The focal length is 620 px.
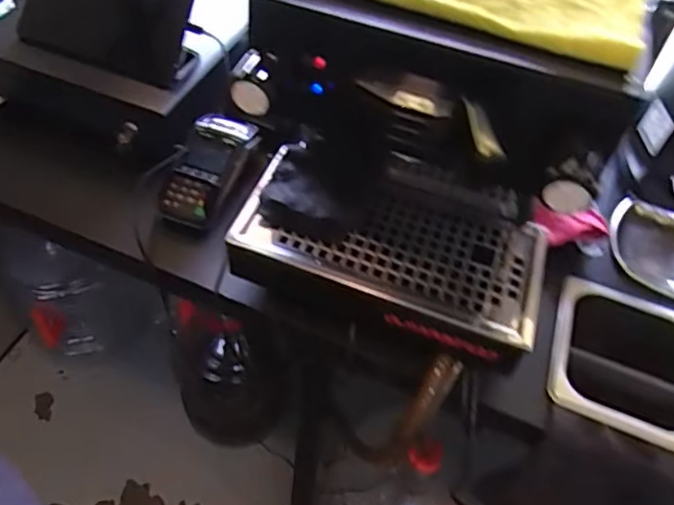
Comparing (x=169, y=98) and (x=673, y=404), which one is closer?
(x=673, y=404)

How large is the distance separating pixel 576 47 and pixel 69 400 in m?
1.57

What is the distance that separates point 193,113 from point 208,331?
28.00 inches

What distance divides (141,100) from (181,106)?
63 mm

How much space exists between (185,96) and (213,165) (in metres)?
0.12

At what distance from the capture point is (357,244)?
679mm

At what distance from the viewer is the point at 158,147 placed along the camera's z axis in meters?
0.81

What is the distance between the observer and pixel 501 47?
1.445 ft

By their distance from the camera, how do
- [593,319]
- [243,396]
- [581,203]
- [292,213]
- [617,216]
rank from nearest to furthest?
[581,203], [292,213], [593,319], [617,216], [243,396]

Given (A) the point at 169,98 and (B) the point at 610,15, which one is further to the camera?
(A) the point at 169,98

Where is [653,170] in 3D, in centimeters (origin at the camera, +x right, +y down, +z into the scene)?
(42.7, -11.4, 84.3)

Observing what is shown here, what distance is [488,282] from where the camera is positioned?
66.4cm

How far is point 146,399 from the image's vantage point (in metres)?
1.64

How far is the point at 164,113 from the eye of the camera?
778 mm

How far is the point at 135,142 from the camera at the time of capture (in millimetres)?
819

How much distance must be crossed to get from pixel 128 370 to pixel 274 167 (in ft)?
3.68

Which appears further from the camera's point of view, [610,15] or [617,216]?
[617,216]

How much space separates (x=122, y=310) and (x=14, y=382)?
37.9 cm

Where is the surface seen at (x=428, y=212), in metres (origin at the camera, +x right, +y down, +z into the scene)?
(0.104, -0.049, 0.716)

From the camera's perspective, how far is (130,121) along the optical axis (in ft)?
2.62

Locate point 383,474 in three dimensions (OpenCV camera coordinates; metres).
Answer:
(0.075, 0.366, 1.095)

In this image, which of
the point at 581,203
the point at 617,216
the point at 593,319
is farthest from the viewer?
the point at 617,216

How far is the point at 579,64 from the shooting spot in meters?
0.44
